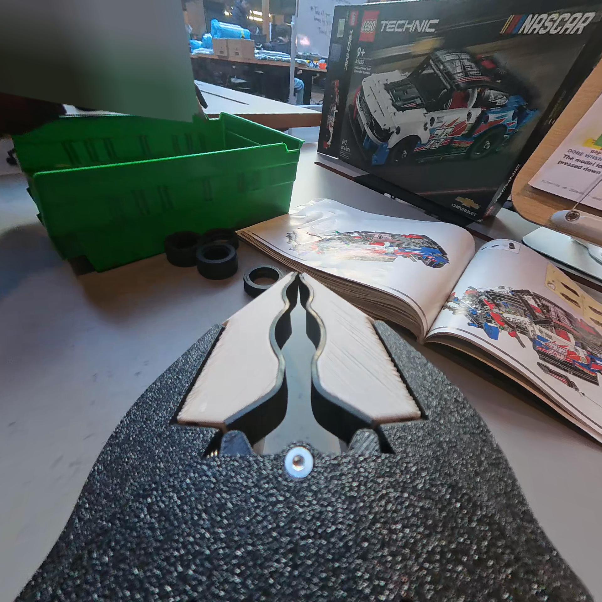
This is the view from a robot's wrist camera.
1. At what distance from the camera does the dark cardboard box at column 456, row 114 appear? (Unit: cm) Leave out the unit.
41.4
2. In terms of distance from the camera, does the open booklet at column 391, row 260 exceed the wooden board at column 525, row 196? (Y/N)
N.
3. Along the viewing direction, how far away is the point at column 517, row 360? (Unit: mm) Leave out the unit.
195
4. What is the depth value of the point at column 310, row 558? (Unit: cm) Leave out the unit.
4.0
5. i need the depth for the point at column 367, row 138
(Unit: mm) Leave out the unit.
562
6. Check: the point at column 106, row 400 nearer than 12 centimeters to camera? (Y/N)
N.
